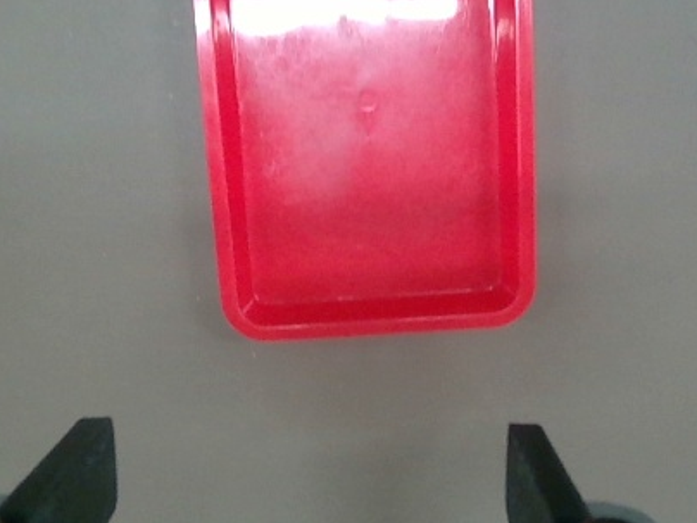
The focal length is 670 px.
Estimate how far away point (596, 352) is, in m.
0.603
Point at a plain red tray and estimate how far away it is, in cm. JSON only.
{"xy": [366, 49], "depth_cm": 55.5}
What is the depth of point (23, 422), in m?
0.607
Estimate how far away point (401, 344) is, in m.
0.599
